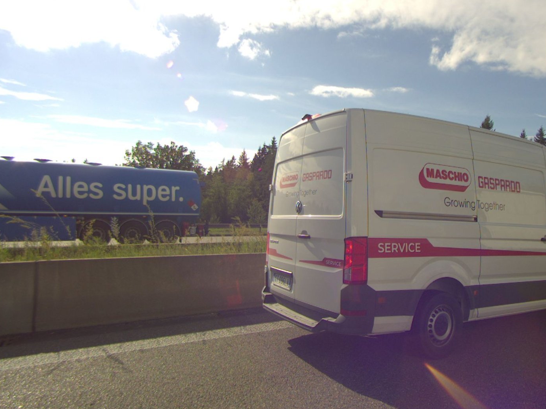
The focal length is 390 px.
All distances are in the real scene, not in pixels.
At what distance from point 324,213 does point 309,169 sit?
0.40 metres

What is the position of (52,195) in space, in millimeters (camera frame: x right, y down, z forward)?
(-8157, -301, 15114)

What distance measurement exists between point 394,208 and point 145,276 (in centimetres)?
379

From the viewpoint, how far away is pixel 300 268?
10.7ft

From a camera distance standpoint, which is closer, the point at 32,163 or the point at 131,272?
the point at 131,272

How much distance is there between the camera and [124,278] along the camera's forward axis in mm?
5727

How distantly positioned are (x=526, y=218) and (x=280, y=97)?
149 inches

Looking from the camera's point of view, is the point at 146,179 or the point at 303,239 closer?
the point at 303,239

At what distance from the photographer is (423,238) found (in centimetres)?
388

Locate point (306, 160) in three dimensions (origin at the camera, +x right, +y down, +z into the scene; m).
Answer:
(0.30, -0.38, 3.40)

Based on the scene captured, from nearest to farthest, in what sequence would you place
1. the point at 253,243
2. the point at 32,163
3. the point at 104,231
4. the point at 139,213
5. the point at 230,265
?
1. the point at 253,243
2. the point at 230,265
3. the point at 104,231
4. the point at 32,163
5. the point at 139,213

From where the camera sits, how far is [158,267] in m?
5.97

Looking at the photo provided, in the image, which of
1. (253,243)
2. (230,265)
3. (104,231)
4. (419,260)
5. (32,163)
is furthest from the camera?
(32,163)

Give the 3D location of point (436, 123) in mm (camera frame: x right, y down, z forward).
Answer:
(1849, -879, 4278)

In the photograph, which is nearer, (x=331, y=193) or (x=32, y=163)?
(x=331, y=193)

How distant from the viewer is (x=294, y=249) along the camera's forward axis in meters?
3.25

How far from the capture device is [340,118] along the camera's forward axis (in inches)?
143

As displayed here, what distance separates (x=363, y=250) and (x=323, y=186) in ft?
2.26

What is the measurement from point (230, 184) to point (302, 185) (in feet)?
2.32

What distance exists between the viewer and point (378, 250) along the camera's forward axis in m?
3.61

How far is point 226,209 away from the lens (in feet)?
12.4

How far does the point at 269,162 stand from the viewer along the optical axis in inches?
129

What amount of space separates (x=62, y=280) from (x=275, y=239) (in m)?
3.61
